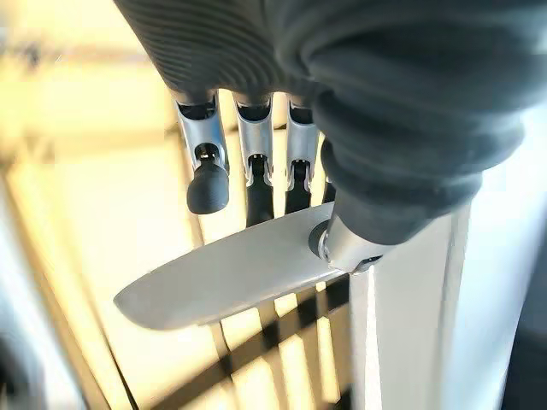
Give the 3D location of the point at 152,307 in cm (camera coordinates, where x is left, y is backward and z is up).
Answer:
(5.9, -12.5, -4.1)

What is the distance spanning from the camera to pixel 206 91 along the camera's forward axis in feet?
0.337

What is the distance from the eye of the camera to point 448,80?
48 mm

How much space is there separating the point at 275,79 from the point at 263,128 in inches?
2.51

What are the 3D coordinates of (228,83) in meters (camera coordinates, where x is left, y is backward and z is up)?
(0.018, -0.093, 0.048)

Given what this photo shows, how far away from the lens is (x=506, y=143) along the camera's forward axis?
0.058m

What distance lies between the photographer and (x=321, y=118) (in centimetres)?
6.7

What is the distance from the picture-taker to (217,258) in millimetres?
125

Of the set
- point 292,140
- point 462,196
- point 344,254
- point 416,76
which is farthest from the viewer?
point 292,140

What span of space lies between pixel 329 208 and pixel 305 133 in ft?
0.163

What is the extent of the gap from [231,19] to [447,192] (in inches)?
2.70

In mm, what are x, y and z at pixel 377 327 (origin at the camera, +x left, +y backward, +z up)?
(-98, -270, -108)

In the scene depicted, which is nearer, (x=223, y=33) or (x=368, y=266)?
(x=223, y=33)

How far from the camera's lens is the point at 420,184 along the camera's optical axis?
0.215 feet

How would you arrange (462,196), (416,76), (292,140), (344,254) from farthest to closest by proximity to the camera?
(292,140), (344,254), (462,196), (416,76)

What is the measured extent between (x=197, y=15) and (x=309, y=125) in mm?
85

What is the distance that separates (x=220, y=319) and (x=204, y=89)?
0.097m

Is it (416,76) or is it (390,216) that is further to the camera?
(390,216)

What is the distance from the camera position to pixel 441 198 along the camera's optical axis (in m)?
0.068

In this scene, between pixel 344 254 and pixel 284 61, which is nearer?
pixel 284 61

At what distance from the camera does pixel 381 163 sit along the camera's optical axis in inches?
2.52

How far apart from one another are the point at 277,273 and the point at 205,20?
0.094 meters

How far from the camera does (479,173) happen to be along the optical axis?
0.067 metres
